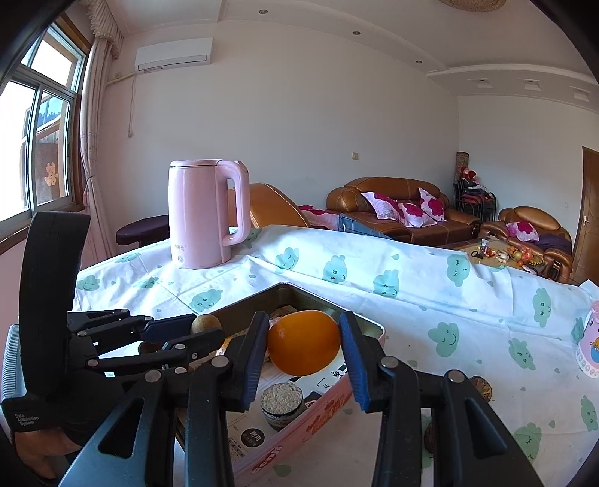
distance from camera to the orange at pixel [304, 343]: 0.3 ft
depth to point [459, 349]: 0.7 ft
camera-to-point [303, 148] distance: 7.5 ft
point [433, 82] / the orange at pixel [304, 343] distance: 15.0 ft
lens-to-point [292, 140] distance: 7.2 ft
